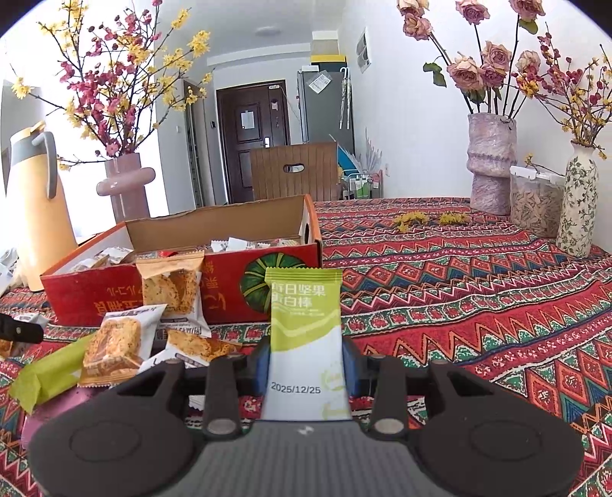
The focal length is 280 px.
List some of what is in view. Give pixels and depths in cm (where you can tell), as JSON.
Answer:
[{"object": "wooden chair", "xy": [295, 172], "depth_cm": 120.0}, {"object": "box", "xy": [230, 294], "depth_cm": 23.6}, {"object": "clear jar", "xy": [536, 199]}]

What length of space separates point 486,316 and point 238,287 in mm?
220

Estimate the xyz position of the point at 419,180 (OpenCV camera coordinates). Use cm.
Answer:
(57.6, -49.0, 132.4)

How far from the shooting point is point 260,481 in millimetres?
40

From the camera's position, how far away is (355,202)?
0.704m

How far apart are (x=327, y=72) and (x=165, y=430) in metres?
3.322

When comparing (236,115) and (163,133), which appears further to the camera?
(236,115)

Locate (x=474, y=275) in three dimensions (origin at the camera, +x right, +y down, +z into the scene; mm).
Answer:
(199, -1, 297)

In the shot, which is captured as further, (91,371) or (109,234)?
(109,234)

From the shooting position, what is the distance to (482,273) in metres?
0.299

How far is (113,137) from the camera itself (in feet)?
1.475

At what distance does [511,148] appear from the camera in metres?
0.468

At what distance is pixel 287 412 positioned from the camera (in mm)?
106

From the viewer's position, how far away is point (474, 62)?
0.340 m

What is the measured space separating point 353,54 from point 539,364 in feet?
9.818

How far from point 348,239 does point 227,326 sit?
10.04 inches

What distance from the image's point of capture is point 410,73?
1.121 m

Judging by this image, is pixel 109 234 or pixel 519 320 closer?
pixel 519 320
